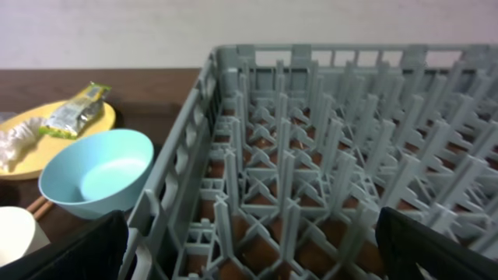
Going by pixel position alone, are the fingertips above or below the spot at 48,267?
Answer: above
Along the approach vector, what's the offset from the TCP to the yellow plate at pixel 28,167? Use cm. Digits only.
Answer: 22.4
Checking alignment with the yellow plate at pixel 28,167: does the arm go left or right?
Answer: left
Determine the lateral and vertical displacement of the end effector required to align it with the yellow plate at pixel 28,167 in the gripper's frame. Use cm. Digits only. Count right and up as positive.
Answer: -30.3, -10.8
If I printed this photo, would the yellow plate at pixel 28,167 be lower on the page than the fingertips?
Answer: no
